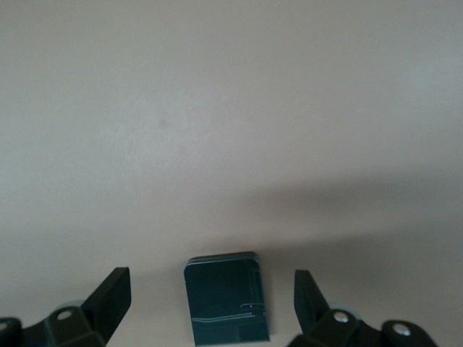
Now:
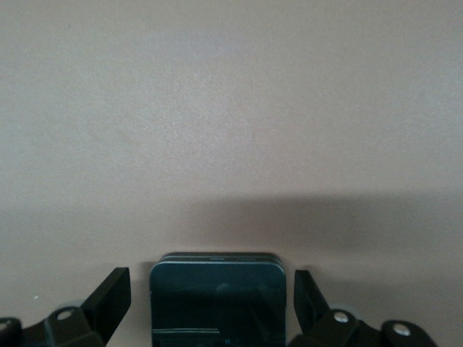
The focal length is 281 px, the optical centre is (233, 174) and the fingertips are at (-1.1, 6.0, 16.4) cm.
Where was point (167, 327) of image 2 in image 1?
[204, 317]
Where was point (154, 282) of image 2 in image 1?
[188, 280]
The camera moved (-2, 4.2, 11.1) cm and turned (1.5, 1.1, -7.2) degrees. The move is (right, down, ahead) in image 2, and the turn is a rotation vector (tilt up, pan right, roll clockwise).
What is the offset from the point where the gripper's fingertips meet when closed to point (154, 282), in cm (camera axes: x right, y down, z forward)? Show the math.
Same point in image 1: (188, 280)
Lens distortion: small, but the shift is too small to rely on once the turn is undone
Depth by eye: about 14.6 cm
Right of the camera = (x - centre x) * depth / focal length = (154 - 233) * 14.6 / 281 = -4.1 cm
Down from the camera = (y - centre y) * depth / focal length = (282 - 174) * 14.6 / 281 = 5.6 cm
Offset = (right, down, depth) - fingertips = (-4.1, 5.6, 14.6) - (-1.1, 6.0, 16.4) = (-3.0, -0.4, -1.8) cm
Between the fingers? maybe
